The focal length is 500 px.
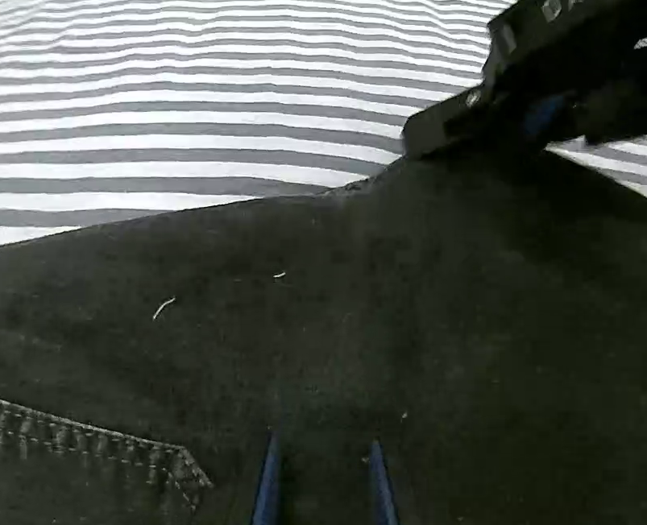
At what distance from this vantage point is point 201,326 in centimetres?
13.7

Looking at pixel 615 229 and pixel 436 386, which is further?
pixel 615 229

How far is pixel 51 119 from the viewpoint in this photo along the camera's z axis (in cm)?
20.8

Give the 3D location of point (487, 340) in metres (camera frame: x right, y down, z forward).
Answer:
(0.049, 0.023, 0.143)

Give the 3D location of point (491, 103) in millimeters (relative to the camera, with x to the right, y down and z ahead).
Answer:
(62, -60, 171)

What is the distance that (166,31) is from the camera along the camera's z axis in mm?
272

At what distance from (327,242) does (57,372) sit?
0.298 ft

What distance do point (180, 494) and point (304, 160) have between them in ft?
0.43

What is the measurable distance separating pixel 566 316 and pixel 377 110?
0.12 meters

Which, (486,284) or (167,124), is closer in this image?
(486,284)

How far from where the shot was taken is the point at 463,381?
134 mm

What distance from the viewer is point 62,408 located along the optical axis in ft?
0.39

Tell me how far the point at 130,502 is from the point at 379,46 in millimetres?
260

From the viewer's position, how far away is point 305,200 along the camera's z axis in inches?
6.65

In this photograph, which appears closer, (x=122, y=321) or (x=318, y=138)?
(x=122, y=321)

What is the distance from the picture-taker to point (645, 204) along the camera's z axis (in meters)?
0.19

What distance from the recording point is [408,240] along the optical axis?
16.3 centimetres
